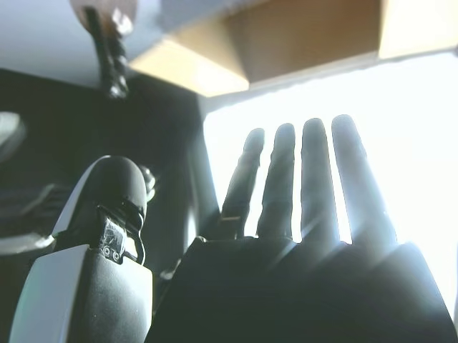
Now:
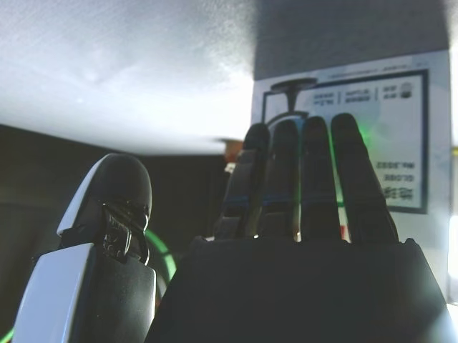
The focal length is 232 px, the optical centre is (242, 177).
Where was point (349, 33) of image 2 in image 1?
out of view
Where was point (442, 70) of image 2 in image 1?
out of view
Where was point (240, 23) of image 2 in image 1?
out of view
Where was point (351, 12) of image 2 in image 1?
out of view
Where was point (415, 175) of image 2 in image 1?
out of view
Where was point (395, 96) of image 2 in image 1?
out of view
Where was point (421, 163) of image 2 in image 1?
out of view
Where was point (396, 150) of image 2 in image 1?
out of view
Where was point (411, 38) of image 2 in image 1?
out of view
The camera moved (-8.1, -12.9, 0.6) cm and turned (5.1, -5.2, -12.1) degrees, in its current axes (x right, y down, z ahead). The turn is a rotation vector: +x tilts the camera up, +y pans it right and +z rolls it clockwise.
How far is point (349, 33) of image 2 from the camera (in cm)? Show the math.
Match in image 1: out of view, so can't triangulate
Depth ≈ 14.9 cm
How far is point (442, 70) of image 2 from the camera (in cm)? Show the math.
Match in image 1: out of view, so can't triangulate
Depth ≈ 14.7 cm
